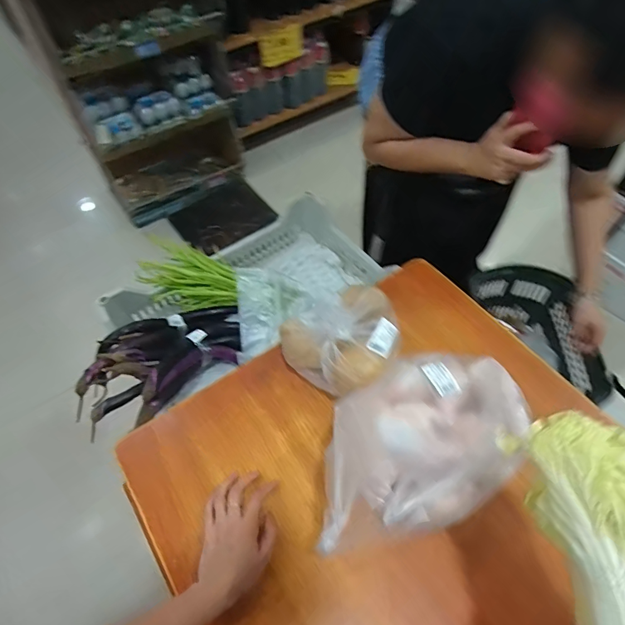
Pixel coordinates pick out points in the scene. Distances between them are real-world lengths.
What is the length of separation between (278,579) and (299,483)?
115mm

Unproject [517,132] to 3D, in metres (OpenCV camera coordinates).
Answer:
(0.317, -0.278, 0.684)

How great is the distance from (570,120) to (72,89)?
161.9cm

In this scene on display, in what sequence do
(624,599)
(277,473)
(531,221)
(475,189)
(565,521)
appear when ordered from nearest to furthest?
(624,599)
(565,521)
(277,473)
(475,189)
(531,221)

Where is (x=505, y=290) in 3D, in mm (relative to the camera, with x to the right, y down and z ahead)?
(630, -72, 1440)

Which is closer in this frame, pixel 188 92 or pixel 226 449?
pixel 226 449

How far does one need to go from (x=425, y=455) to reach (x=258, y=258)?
2.170ft

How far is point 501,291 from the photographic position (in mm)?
1425

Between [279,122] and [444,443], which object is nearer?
[444,443]

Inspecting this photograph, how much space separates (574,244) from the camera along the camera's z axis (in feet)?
3.287

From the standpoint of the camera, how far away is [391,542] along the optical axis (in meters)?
0.525

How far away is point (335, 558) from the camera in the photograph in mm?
525

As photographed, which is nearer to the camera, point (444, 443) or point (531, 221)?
point (444, 443)

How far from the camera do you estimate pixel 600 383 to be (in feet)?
3.846

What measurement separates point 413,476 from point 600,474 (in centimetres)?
25.3

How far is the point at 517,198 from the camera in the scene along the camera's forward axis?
184.0cm

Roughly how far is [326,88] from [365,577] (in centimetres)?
247.6

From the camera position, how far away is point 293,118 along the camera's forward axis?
2.397 m

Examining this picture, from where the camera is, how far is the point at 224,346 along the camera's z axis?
34.87 inches

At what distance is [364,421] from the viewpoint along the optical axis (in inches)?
20.67

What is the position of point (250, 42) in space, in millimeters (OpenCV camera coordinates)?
(-276, -1211, 1980)

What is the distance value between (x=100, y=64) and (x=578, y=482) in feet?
5.769

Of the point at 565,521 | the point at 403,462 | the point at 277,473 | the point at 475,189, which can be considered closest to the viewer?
the point at 565,521
